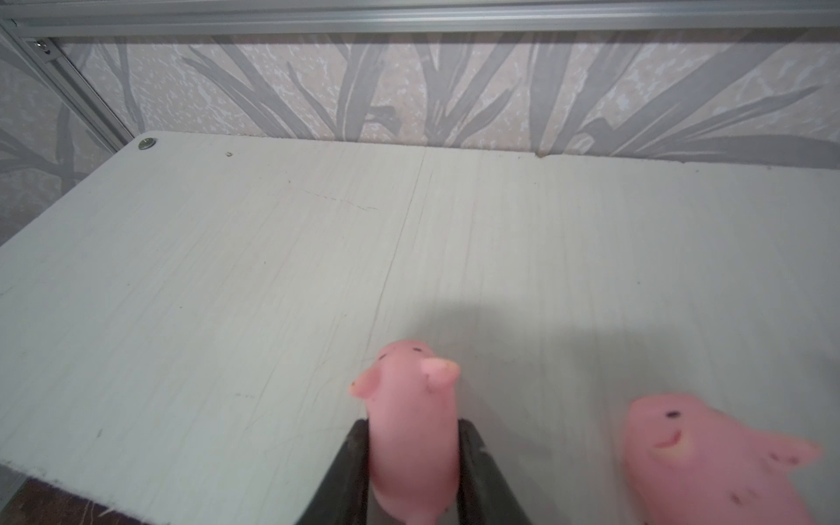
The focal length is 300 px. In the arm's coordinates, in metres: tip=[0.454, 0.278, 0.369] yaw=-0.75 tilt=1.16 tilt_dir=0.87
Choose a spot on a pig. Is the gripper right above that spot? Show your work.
Pig: at (409, 446)
Going straight down, the gripper lands at: (405, 433)
Gap right in the image ≈ 0.003 m
Gap up in the image ≈ -0.006 m
Image right, in the arm's axes = (cos(yaw), sin(yaw)) = (cos(-0.75), sin(-0.75)) = (0.732, -0.682)
Image up, in the arm's axes = (-sin(yaw), cos(yaw)) = (0.682, 0.732)
Move = gap right · image right + gap up · image up = 0.003 · (0.732, -0.682) + (-0.006) · (0.682, 0.732) = (-0.002, -0.006) m
Goal = tip + move = (0.454, 0.278) + (-0.002, -0.006) = (0.452, 0.272) m
Length of the move = √((-0.002)² + (-0.006)²) = 0.006 m
Lined up (within 0.02 m)? 0.006 < 0.02, so yes
